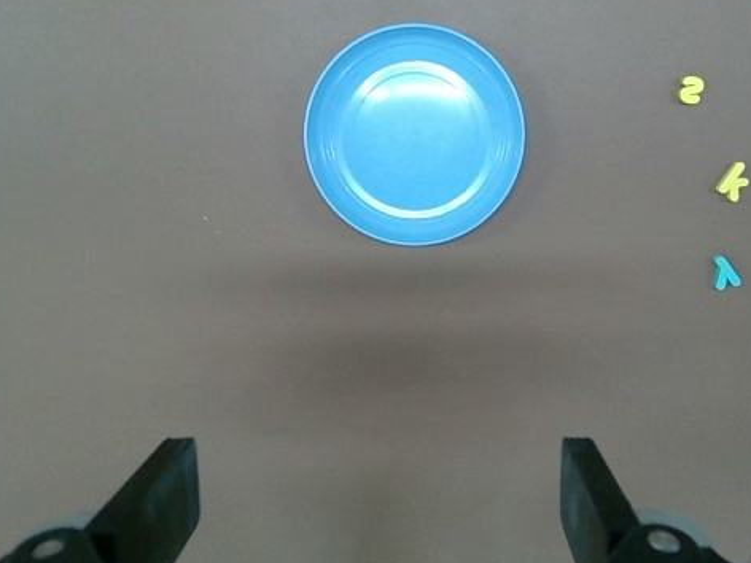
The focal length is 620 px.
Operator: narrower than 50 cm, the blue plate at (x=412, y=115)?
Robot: Yes.
